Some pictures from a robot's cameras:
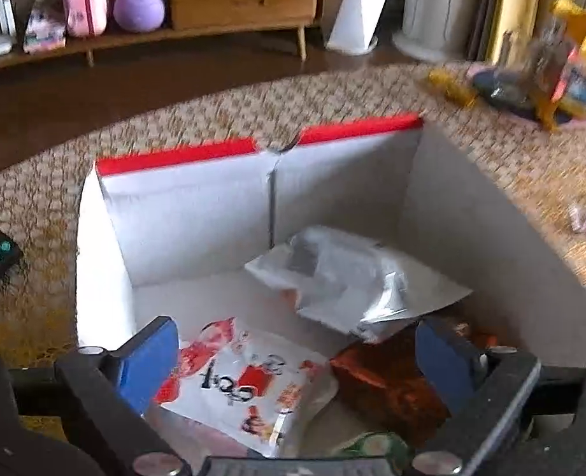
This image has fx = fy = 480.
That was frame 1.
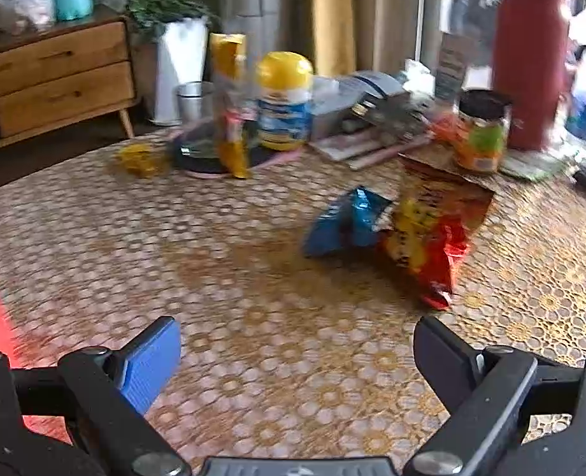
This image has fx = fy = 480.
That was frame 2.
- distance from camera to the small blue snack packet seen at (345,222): 388mm
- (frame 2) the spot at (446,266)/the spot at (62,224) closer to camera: The spot at (446,266)
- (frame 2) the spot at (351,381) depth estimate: 305mm
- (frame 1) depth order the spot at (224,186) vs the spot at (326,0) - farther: The spot at (326,0)
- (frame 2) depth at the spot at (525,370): 85mm
